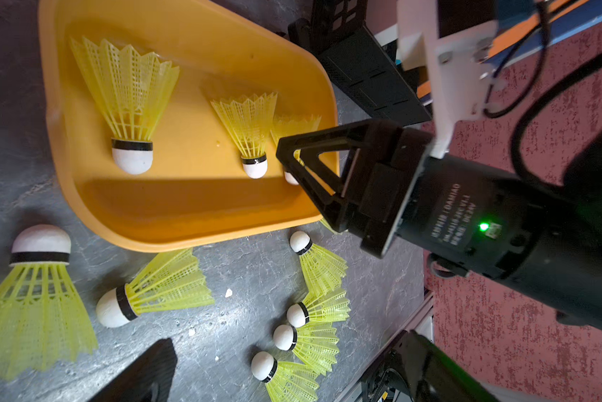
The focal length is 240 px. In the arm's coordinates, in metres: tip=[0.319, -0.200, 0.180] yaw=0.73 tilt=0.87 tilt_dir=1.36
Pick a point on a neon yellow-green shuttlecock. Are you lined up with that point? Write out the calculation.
Neon yellow-green shuttlecock: at (168, 286)
Spot straight below the gripper: (182, 285)
Error right in the picture ≈ -0.008 m
Error up in the picture ≈ -0.001 m
Picture right, in the arm's axes = (cos(yaw), sin(yaw)) = (cos(0.73), sin(0.73)) = (0.745, 0.667)
Picture up, in the arm's axes = (-sin(yaw), cos(yaw)) = (-0.667, 0.745)
Move = error right · picture right + error up · picture up = -0.008 · (0.745, 0.667) + (-0.001) · (-0.667, 0.745) = (-0.005, -0.006) m
Target = tip + move = (0.319, -0.200) + (-0.005, -0.006) = (0.314, -0.206) m
Length of the move = √((-0.005)² + (-0.006)²) = 0.008 m
Lined up (within 0.02 m)? 0.008 < 0.02, so yes
